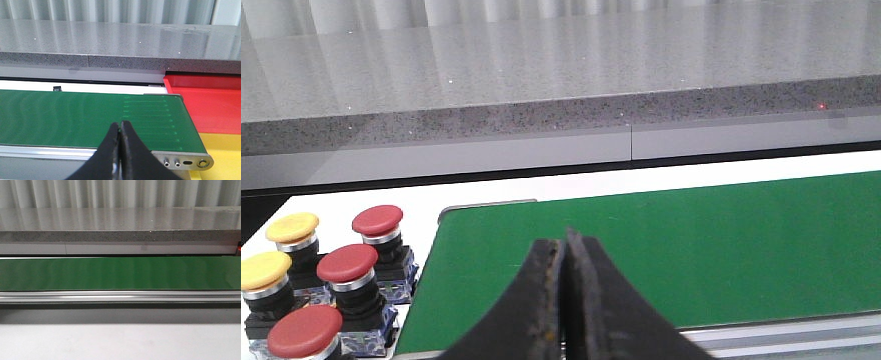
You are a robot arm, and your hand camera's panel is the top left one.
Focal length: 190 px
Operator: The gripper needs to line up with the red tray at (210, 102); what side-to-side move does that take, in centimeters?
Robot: Right 23.0 centimeters.
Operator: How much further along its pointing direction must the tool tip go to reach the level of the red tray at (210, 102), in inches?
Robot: Approx. 13.3 inches.
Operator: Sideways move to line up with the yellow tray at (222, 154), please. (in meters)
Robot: Right 0.176 meters.
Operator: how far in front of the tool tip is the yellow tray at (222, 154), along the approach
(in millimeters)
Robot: Approx. 167 millimeters.
